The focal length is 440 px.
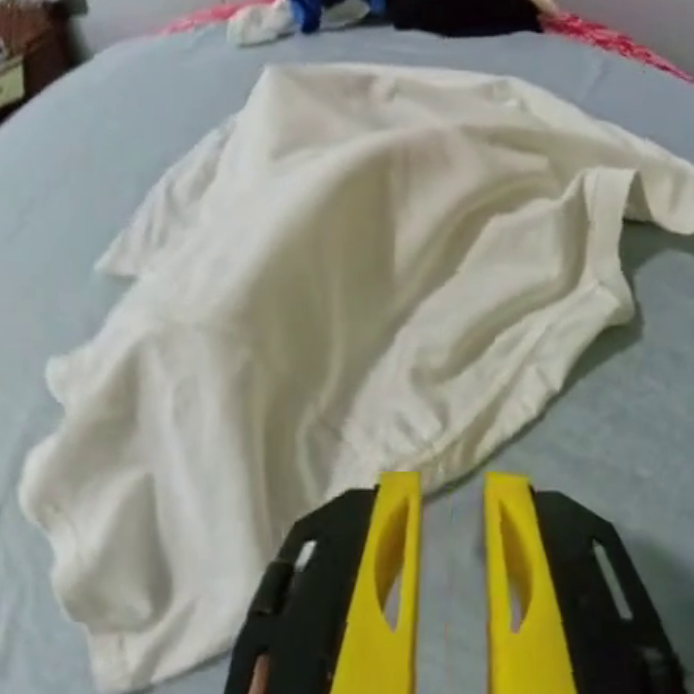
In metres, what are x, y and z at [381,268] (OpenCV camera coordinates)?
(0.021, -0.051, 0.291)

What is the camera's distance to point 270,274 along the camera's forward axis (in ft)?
0.840

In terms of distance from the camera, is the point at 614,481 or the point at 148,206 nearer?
the point at 614,481

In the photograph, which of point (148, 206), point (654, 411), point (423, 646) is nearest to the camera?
point (423, 646)

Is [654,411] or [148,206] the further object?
[148,206]

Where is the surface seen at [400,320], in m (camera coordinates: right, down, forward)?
(0.035, -0.018, 0.302)

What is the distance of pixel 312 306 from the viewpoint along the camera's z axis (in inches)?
10.67

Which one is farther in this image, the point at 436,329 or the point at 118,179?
the point at 118,179

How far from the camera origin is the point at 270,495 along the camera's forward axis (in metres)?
0.239

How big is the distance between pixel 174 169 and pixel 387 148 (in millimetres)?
301

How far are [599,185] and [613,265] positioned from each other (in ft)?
0.200

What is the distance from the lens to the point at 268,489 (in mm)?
240

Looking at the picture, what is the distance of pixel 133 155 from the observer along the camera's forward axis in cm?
53.9

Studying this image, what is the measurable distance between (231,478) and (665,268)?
1.190ft

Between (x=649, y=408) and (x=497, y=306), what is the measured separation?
0.404ft

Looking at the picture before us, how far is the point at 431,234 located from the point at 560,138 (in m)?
0.131

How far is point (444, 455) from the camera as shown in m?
0.245

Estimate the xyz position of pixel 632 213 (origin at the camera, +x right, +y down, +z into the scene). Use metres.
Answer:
(0.226, -0.128, 0.321)

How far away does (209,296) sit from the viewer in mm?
251

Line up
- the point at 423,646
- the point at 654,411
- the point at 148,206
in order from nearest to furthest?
the point at 423,646, the point at 654,411, the point at 148,206

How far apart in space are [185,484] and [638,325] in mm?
323

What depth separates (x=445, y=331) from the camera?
291 mm

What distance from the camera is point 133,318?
0.267m
